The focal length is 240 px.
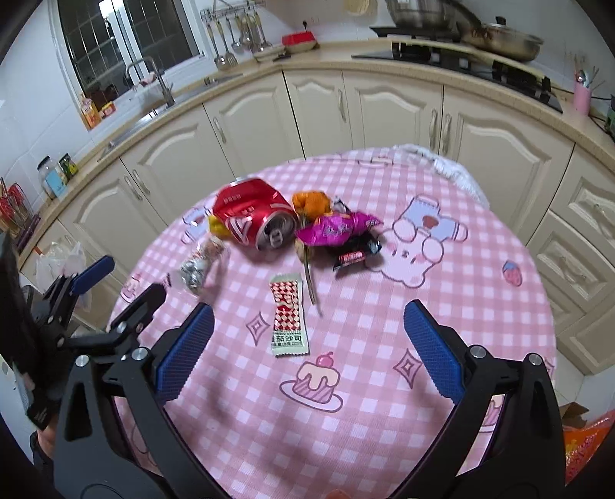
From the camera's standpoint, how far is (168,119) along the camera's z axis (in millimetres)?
785

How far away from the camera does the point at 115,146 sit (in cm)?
74.0

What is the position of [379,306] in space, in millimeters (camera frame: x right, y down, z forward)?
(65, 65, 207)

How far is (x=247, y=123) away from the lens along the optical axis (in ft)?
3.402

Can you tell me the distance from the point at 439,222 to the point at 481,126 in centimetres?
48.2

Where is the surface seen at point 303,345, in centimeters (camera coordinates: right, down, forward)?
(-0.6, 9.6, 19.6)

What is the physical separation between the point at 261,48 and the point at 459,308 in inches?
71.58

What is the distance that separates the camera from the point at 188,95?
102.3cm

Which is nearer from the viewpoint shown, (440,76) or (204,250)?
(204,250)

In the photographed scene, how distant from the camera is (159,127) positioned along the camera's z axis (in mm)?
779

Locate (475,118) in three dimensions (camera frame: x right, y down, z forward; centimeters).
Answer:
(45.4, -32.6, 47.1)

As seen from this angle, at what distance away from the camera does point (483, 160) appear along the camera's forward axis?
0.531m

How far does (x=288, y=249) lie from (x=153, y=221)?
1.014 m

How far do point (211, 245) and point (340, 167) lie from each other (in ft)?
0.739

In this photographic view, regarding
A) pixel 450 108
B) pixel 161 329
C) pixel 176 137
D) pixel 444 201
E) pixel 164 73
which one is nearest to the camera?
pixel 161 329

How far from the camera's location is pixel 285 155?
50.38 inches

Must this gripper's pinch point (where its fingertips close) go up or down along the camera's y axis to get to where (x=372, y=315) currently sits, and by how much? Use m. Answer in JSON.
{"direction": "down", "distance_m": 0.035}

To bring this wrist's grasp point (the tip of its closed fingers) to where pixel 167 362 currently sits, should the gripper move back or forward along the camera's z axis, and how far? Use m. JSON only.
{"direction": "back", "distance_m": 0.064}

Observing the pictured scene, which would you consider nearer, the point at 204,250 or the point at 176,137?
the point at 204,250

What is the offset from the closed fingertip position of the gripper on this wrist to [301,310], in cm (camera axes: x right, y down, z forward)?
(-0.8, 3.4, 9.1)

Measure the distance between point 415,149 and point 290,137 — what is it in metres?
0.976

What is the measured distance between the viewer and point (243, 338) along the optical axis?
0.695 feet

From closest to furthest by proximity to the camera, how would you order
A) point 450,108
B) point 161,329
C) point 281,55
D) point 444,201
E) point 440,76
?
point 161,329 < point 444,201 < point 440,76 < point 450,108 < point 281,55

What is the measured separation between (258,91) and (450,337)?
120.5 centimetres

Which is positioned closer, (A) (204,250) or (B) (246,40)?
(A) (204,250)

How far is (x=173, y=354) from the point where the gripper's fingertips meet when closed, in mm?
79

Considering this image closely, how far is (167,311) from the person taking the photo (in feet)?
0.813
